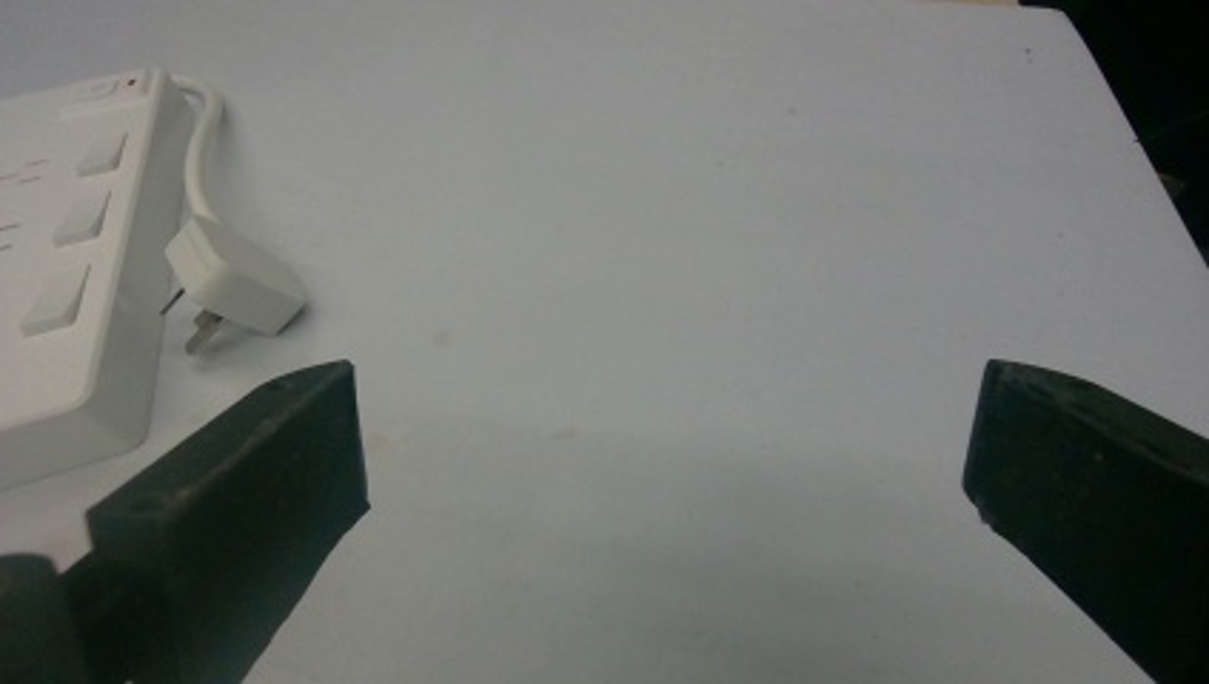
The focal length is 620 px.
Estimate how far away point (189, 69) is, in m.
0.351
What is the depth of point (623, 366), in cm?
20.0
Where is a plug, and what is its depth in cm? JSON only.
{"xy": [246, 292], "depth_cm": 19.7}
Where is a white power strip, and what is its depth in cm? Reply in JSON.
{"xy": [95, 135], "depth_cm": 26.4}
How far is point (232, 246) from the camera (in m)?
0.205
